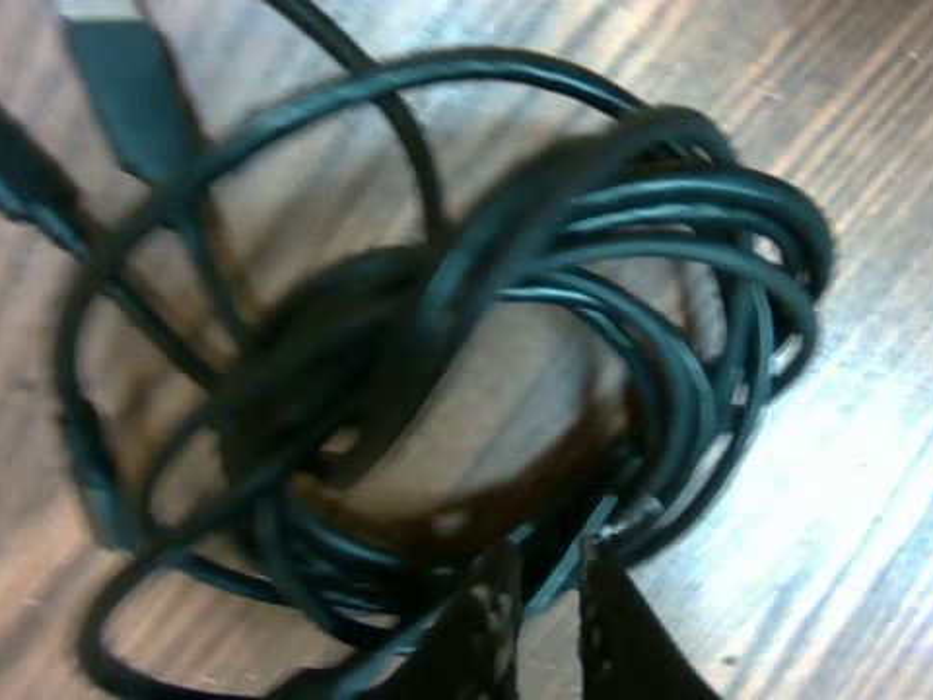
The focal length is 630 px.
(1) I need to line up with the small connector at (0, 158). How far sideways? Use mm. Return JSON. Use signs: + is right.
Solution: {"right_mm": -103}
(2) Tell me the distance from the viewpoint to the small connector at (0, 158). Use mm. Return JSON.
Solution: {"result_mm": 117}
